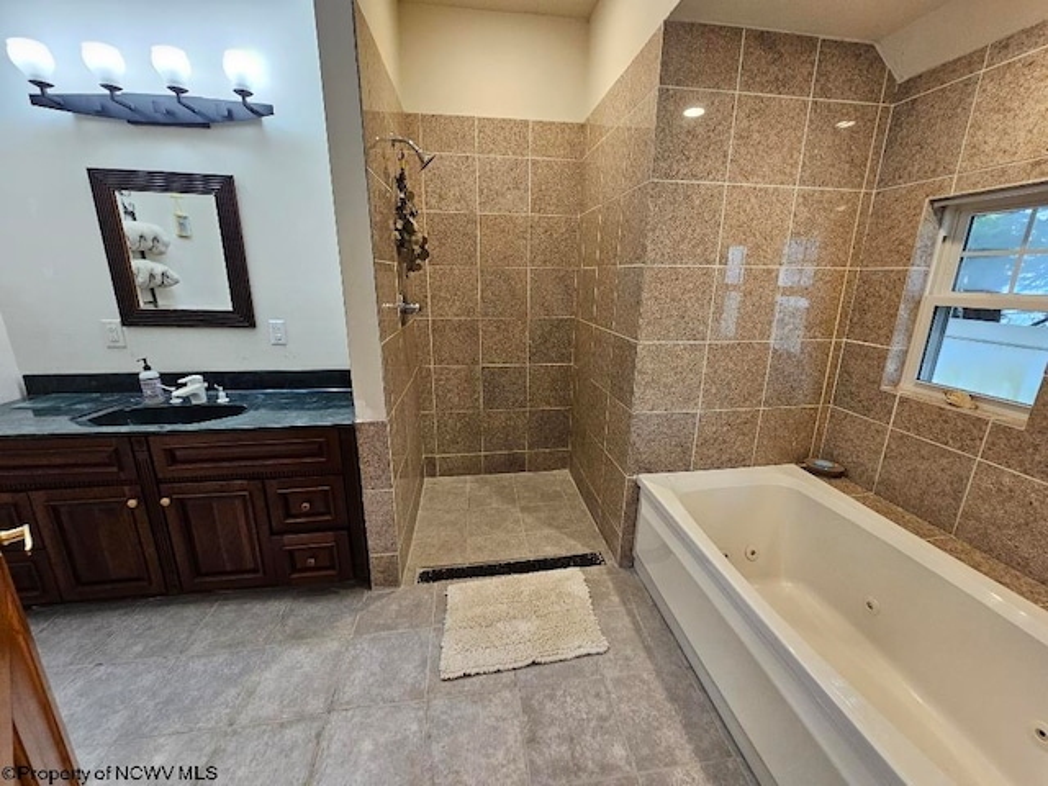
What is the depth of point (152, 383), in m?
1.926
